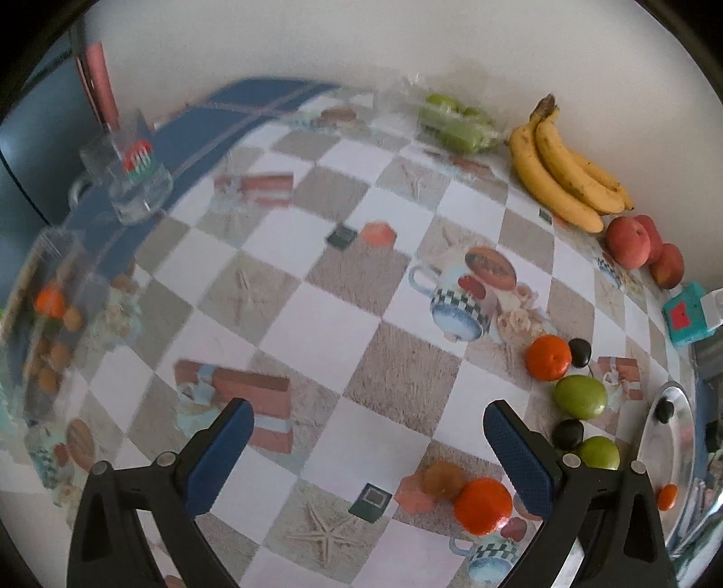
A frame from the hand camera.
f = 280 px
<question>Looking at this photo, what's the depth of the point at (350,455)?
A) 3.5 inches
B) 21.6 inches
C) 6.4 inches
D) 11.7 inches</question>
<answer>C)</answer>
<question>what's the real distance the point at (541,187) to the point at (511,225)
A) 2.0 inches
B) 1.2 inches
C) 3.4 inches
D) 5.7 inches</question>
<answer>C)</answer>
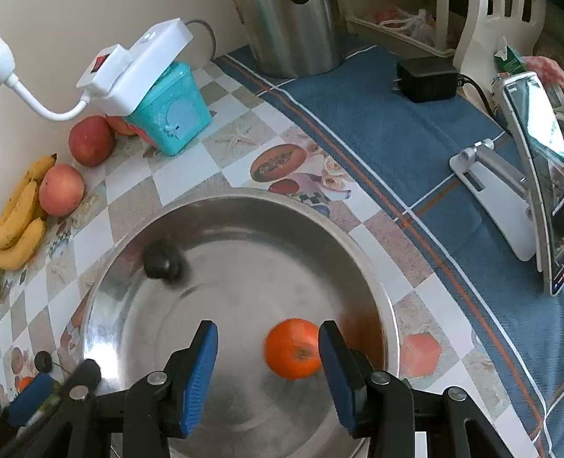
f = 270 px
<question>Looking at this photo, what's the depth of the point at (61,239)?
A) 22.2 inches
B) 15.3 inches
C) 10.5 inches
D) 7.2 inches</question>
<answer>C)</answer>
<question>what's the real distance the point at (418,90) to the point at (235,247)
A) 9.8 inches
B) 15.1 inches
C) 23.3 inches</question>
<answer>A)</answer>
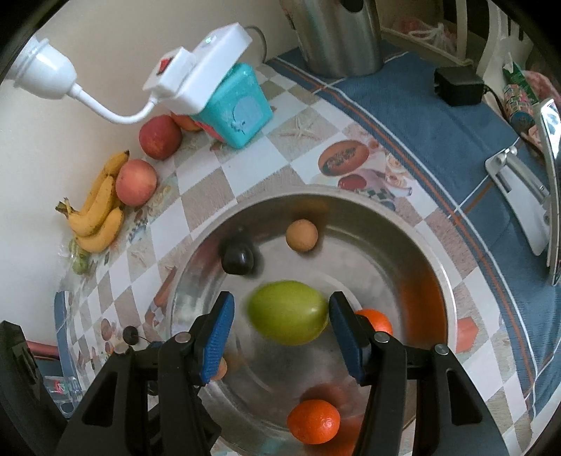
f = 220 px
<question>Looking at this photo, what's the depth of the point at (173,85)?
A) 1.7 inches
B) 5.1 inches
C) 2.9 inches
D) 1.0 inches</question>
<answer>B)</answer>
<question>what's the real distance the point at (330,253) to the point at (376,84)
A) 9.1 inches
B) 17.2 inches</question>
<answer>A)</answer>
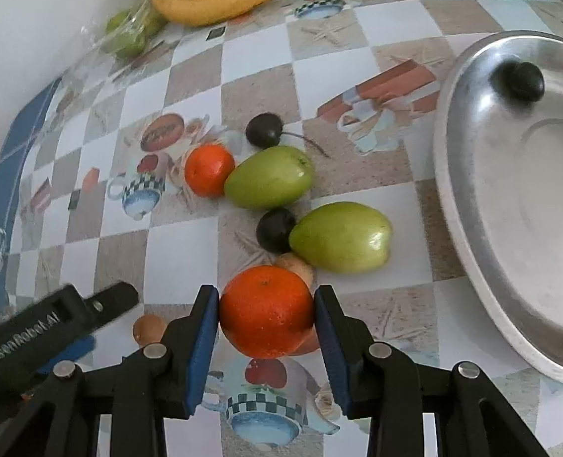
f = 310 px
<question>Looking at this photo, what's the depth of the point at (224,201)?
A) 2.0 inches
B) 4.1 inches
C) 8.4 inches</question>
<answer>C)</answer>
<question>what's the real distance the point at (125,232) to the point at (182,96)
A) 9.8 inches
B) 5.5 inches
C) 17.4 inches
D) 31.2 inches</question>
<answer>B)</answer>
